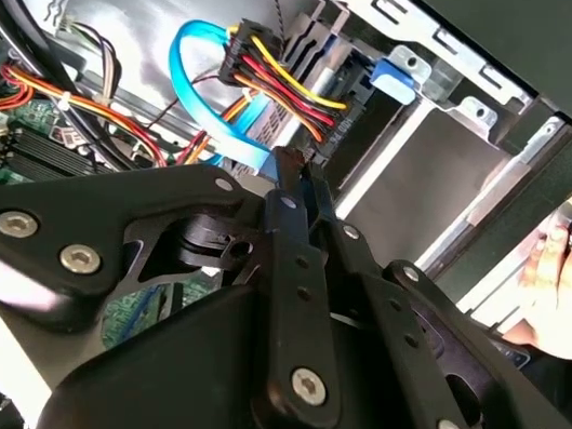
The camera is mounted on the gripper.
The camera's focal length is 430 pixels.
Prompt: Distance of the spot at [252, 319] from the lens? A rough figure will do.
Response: About 0.08 metres

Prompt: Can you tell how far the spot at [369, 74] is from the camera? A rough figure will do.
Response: About 0.16 metres

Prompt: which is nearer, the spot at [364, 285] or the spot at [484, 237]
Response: The spot at [364, 285]

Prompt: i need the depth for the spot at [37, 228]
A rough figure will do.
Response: About 0.07 metres

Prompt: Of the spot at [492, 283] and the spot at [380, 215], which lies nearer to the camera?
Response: The spot at [380, 215]

